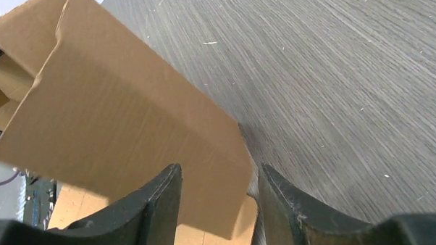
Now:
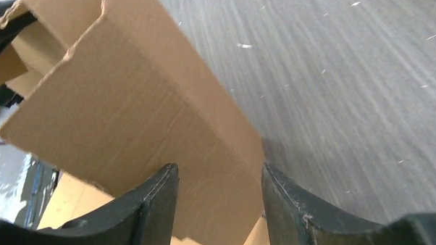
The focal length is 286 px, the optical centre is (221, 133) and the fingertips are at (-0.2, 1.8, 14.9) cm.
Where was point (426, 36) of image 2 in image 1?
out of view
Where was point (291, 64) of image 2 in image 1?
[254, 49]
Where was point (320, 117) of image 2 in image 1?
[287, 89]
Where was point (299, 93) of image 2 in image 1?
[265, 73]
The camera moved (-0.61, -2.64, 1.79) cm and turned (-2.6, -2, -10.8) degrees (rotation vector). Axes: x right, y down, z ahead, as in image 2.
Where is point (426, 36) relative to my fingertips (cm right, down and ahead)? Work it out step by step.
Match in image 1: out of view, so can't triangulate
Estimated depth ≈ 21.7 cm
Right of the camera ≈ 15.8 cm
Down from the camera ≈ -7.5 cm
From the fingertips = (right, down, depth) − fingertips = (15.8, -7.5, 21.7) − (-0.2, 1.8, 14.9) = (16.0, -9.3, 6.8) cm
Between the fingers? no
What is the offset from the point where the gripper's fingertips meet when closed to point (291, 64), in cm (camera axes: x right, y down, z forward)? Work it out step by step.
Match in image 1: (254, 49)
Lens distortion: small
With the camera's turn undone = (254, 49) rotated by (2.6, 2, 10.8) degrees = (281, 43)
Disparity in y = 43 − 64 = -21 px
Pixels from centre = 43 − 133 = -90 px
Depth = (focal length × move down − pixels from centre × move ahead) / disparity = (286 × (-2.64) − (-90) × 1.79) / (-21) = (-755.04 − (-161.1)) / (-21) = -593.94 / (-21) = 28.3 cm
Right of the camera = (x − centre x) × depth / focal length = (291 − 221) × 28.3 / 286 = 6.9 cm
Down from the camera = (y − centre y) × depth / focal length = (64 − 133) × 28.3 / 286 = -6.8 cm
From the fingertips = (right, down, depth) − fingertips = (6.9, -6.8, 28.3) − (-0.2, 1.8, 14.9) = (7.1, -8.6, 13.4) cm
Between the fingers? no
